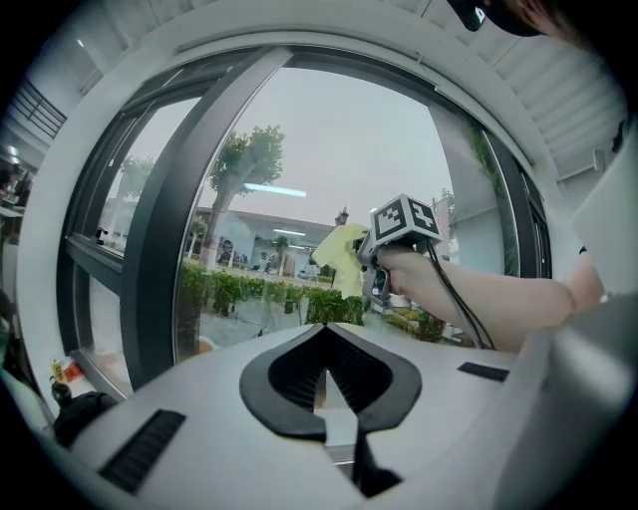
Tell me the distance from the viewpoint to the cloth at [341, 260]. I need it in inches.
Maybe 13.8 in.

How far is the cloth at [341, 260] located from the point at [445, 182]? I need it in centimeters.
About 439.4 cm apart.

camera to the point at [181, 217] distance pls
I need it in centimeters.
31.8 cm or so.

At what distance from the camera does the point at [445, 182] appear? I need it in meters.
Roughly 2.949 m from the viewpoint.

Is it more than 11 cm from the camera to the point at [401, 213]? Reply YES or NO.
YES

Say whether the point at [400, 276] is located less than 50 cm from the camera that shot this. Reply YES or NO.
YES

